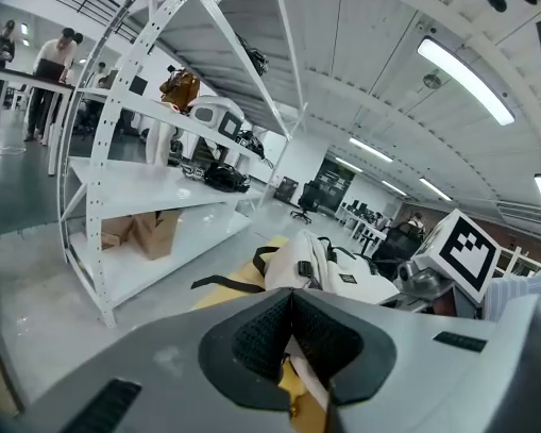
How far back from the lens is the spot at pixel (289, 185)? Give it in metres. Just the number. 5.55
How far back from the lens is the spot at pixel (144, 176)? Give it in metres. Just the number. 0.81
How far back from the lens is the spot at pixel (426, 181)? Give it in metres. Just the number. 3.11
